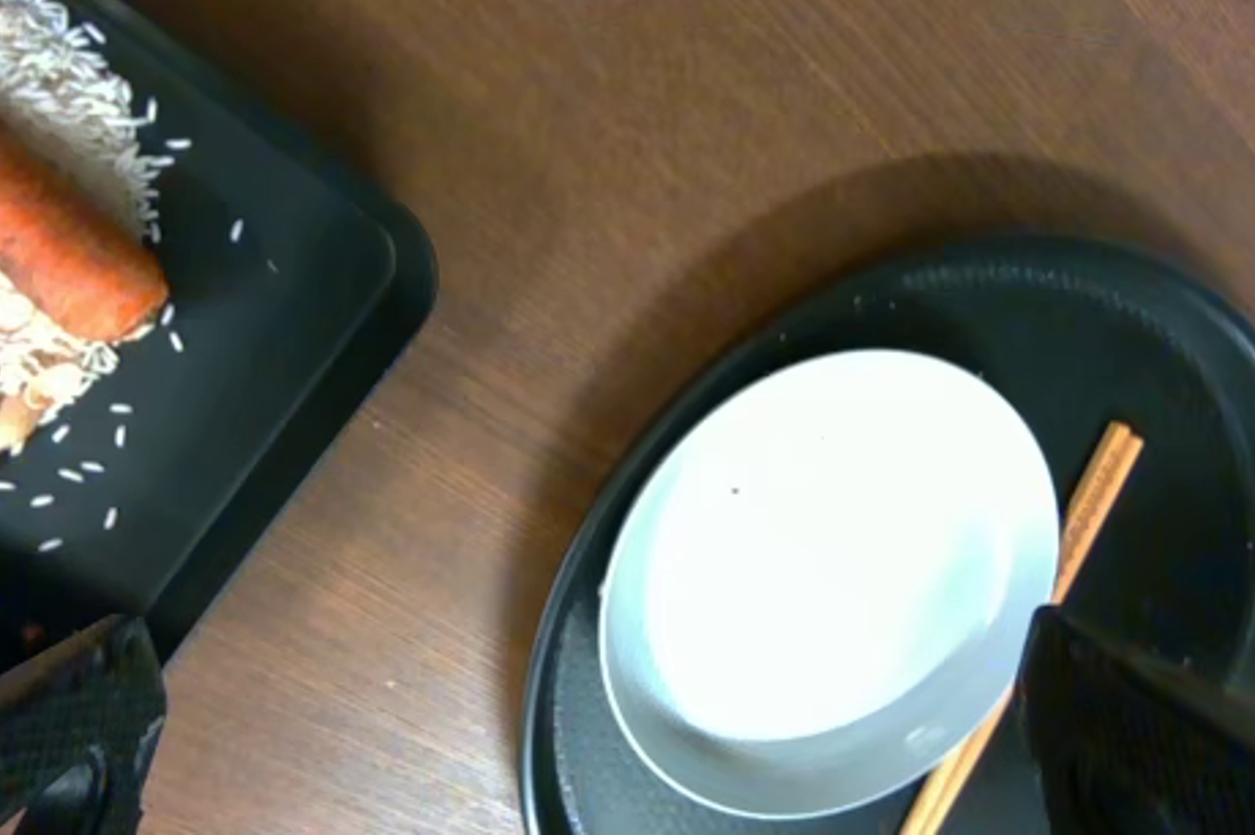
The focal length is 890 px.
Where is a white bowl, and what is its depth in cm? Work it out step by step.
Location: (833, 563)
Endpoints: (649, 762), (1008, 403)
Apparent size = sqrt((1008 - 649)^2 + (762 - 403)^2) = 508 px
Actual size ≈ 19.0 cm
Distance from the camera = focal length * actual size / apparent size = 890 * 19.0 / 508 = 33.3 cm
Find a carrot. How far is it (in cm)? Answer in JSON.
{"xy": [77, 263], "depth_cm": 22.7}
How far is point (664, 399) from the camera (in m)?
0.317
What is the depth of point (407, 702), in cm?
31.6
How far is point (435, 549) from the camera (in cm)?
30.7
